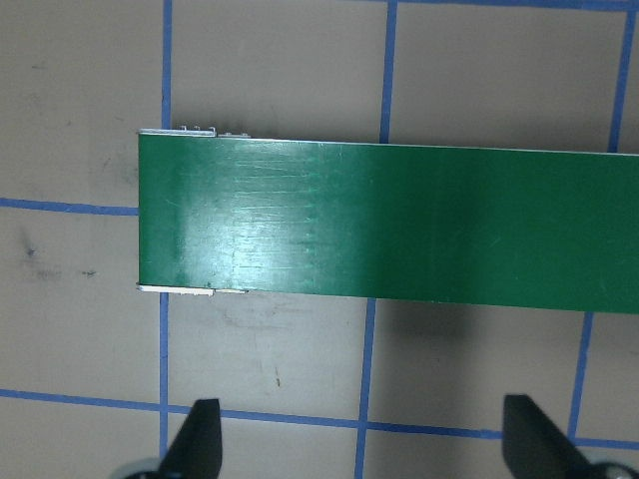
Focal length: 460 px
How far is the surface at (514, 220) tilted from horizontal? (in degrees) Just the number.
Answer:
1
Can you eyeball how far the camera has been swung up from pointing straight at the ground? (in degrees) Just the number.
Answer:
9
